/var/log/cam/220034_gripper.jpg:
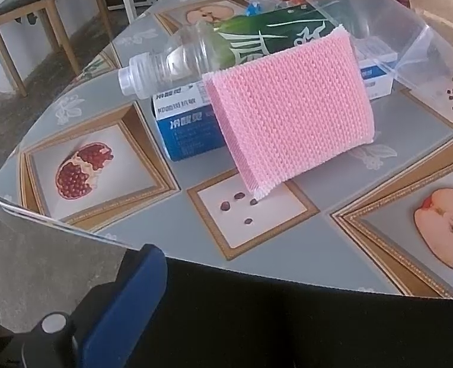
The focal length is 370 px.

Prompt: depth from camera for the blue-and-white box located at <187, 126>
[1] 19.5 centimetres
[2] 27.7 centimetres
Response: [2] 27.7 centimetres

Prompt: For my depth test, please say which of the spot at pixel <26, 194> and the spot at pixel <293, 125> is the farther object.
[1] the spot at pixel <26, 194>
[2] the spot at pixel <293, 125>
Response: [1] the spot at pixel <26, 194>

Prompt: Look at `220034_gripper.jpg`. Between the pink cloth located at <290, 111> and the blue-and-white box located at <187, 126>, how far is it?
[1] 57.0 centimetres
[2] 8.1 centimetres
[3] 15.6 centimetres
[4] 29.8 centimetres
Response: [2] 8.1 centimetres

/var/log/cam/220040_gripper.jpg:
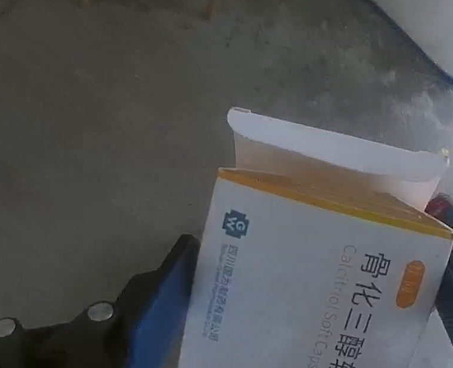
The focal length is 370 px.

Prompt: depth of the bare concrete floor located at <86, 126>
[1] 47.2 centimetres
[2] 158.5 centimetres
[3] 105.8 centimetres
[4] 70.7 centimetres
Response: [4] 70.7 centimetres

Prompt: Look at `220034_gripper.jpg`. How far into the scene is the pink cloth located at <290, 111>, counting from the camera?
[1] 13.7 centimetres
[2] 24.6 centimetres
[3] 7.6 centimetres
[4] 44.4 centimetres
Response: [2] 24.6 centimetres

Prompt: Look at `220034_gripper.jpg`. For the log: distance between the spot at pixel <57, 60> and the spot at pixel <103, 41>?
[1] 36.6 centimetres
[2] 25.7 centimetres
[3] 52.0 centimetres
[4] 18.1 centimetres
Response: [2] 25.7 centimetres

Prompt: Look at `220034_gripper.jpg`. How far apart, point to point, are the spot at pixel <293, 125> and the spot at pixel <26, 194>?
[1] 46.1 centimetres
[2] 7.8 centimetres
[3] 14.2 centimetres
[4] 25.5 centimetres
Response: [4] 25.5 centimetres

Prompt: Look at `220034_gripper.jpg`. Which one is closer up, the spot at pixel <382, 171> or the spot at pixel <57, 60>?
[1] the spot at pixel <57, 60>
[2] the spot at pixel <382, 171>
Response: [2] the spot at pixel <382, 171>

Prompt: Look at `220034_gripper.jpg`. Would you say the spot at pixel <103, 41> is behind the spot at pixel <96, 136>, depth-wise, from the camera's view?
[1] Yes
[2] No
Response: [1] Yes

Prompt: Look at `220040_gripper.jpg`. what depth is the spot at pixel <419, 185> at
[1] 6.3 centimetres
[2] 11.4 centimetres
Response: [2] 11.4 centimetres

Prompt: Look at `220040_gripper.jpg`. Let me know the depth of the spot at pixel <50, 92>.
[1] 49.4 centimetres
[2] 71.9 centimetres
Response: [2] 71.9 centimetres

